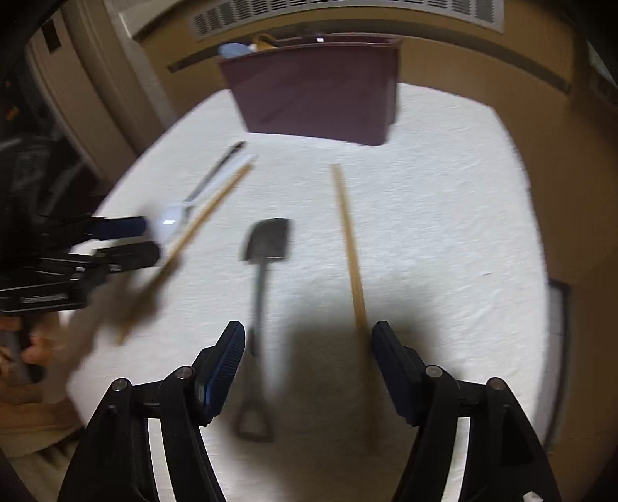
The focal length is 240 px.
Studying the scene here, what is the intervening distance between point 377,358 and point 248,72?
26.4 centimetres

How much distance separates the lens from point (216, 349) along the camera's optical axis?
8.9cm

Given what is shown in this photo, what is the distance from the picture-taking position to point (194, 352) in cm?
13.2

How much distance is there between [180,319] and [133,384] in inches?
2.73

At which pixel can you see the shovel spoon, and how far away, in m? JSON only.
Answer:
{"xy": [267, 247], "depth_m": 0.163}

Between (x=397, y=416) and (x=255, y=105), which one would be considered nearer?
(x=397, y=416)

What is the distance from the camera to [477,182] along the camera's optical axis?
0.535 ft

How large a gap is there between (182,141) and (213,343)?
317mm

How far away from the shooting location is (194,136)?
29.5 centimetres

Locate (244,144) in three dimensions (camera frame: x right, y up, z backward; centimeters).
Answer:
(-7.3, 13.5, -24.4)

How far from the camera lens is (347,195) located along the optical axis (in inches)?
6.92

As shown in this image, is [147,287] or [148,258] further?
[147,287]

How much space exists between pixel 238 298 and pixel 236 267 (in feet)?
0.078

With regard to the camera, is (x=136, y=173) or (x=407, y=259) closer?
(x=407, y=259)

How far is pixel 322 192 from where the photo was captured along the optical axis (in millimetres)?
182

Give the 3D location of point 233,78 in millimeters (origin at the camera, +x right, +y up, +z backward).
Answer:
(-80, 196, -190)

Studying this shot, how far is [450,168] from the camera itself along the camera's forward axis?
176 mm

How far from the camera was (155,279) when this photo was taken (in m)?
0.168
